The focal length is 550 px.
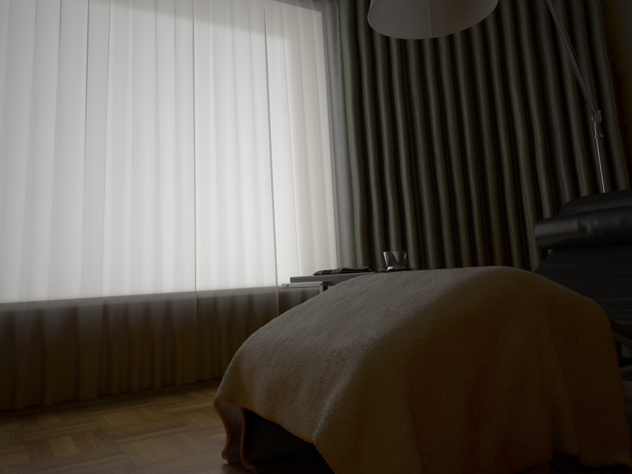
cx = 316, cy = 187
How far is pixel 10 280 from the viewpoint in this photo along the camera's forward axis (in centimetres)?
237

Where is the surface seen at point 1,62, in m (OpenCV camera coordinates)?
(-1.43, -0.57, 2.48)

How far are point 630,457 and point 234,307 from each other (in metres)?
1.96

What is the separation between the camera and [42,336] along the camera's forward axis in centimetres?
239

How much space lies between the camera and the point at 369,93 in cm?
333

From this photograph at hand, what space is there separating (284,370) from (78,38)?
213 cm

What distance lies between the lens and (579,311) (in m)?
1.39

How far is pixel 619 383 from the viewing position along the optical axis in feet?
4.50

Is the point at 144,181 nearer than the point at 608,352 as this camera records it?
No

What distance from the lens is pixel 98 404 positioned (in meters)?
2.46

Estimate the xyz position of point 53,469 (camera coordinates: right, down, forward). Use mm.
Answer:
(-765, 821, 1587)

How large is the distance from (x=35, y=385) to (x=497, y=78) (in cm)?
285

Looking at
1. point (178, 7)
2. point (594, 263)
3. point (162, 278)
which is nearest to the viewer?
point (594, 263)

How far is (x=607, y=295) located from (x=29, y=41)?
2652 mm

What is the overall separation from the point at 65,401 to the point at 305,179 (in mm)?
1666

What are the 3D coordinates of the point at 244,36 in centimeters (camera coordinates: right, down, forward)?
(-42, -88, 318)

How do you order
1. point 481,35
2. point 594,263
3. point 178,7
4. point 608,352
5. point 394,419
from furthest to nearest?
point 481,35 > point 178,7 > point 594,263 > point 608,352 > point 394,419

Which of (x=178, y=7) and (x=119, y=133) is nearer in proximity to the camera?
(x=119, y=133)

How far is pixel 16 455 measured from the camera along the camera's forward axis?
5.74ft

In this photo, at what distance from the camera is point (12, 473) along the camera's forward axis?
1575 mm

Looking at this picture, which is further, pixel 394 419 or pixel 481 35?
pixel 481 35

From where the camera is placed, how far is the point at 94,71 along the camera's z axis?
2671mm

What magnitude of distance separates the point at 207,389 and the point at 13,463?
3.60ft
